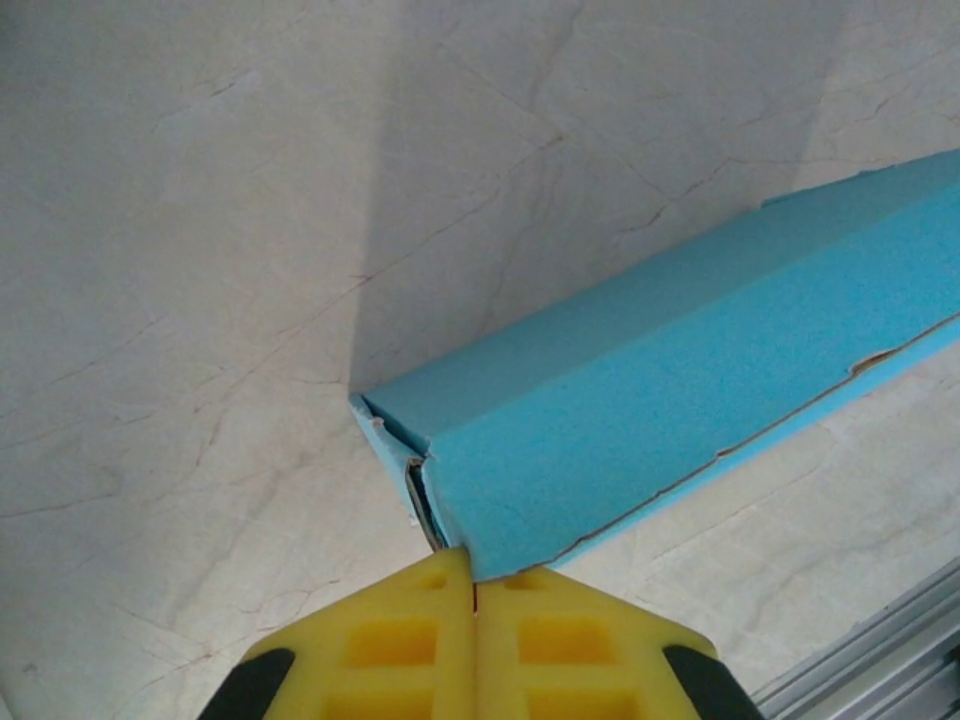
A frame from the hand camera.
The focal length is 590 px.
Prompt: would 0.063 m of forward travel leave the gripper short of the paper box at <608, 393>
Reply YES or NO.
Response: NO

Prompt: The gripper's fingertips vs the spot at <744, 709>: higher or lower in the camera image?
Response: higher

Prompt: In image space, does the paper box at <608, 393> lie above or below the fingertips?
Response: above

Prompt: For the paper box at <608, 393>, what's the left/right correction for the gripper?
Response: right: 2.5 cm

